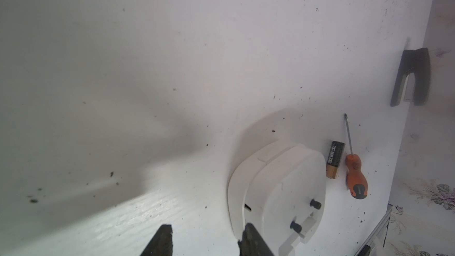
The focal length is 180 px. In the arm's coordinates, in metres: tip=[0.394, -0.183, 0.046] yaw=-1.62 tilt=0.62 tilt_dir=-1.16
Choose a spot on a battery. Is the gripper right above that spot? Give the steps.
Battery: pixel (336, 146)
Where the gripper would land: (181, 198)
Offset right in the picture ≈ 0.229 m
Offset up in the picture ≈ 0.001 m
Picture right, in the arm's axes = (cos(yaw), sin(yaw)) = (cos(-1.62), sin(-1.62)) = (-0.049, -0.999)
Picture up, in the arm's axes = (-sin(yaw), cos(yaw)) = (0.999, -0.049)
Move = offset right · picture right + offset up · picture up = 0.229 · (-0.049, -0.999) + 0.001 · (0.999, -0.049) = (-0.010, -0.229) m
Goal = tip + move = (0.394, -0.183) + (-0.010, -0.229) = (0.384, -0.412) m
Distance to move = √((-0.010)² + (-0.229)²) = 0.229 m
Lined up (within 0.02 m)? 0.229 ≥ 0.02, so no
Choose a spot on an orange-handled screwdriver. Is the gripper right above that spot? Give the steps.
Orange-handled screwdriver: pixel (355, 179)
Where the gripper would land: (181, 198)
Offset right in the picture ≈ 0.303 m
Offset up in the picture ≈ -0.062 m, after correcting for the viewing angle (in raw pixels, the point is above the landing spot)
Picture right, in the arm's axes = (cos(yaw), sin(yaw)) = (cos(-1.62), sin(-1.62)) = (-0.049, -0.999)
Picture up, in the arm's axes = (-sin(yaw), cos(yaw)) = (0.999, -0.049)
Move = offset right · picture right + offset up · picture up = 0.303 · (-0.049, -0.999) + (-0.062) · (0.999, -0.049) = (-0.077, -0.300) m
Goal = tip + move = (0.394, -0.183) + (-0.077, -0.300) = (0.317, -0.483) m
Distance to move = √((-0.077)² + (-0.300)²) = 0.310 m
Lined up (within 0.02 m)? 0.310 ≥ 0.02, so no
